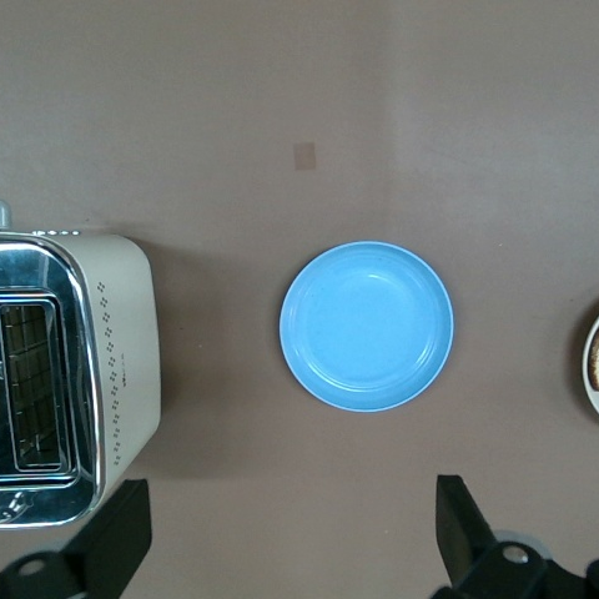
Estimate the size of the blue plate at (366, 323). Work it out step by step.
Actual size ≈ 20.0 cm
Opposite edges: (280, 326), (453, 326)
Size in the image = 453 - 280 = 173 px
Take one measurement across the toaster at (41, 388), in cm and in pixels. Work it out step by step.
Actual size ≈ 24.8 cm
Opposite edges: (41, 231), (41, 525)
Size in the image = 525 - 231 = 294 px
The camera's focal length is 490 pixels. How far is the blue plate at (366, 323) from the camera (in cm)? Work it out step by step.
Distance from the camera = focal length * actual size / size in the image = 490 * 20.0 / 173 = 56.6 cm
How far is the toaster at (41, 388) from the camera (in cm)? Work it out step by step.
Distance from the camera = focal length * actual size / size in the image = 490 * 24.8 / 294 = 41.3 cm
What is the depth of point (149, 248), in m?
0.552
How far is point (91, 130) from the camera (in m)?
0.531
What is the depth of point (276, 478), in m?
0.599
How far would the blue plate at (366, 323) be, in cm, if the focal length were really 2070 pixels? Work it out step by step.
Distance from the camera = focal length * actual size / size in the image = 2070 * 20.0 / 173 = 239.3 cm
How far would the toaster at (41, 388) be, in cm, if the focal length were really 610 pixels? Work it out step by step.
Distance from the camera = focal length * actual size / size in the image = 610 * 24.8 / 294 = 51.5 cm
